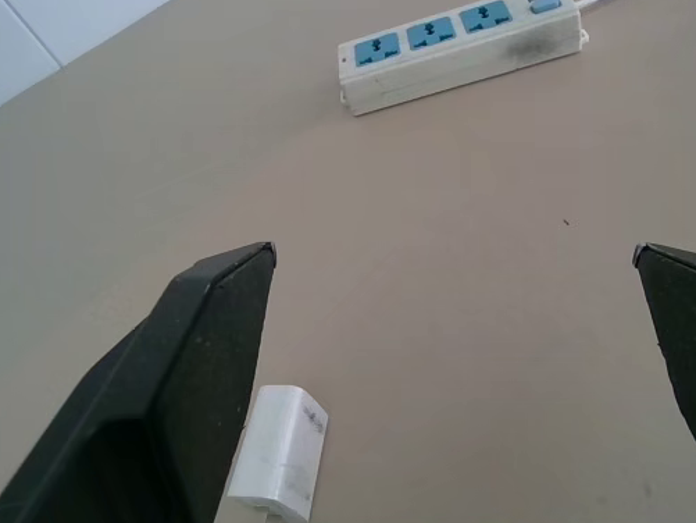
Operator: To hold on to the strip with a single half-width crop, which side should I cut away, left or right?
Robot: Left.
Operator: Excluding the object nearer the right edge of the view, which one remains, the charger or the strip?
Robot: The charger.
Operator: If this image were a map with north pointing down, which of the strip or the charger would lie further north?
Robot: The charger.
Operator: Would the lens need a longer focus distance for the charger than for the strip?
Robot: No.
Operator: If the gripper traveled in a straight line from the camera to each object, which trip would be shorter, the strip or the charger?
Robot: The charger.
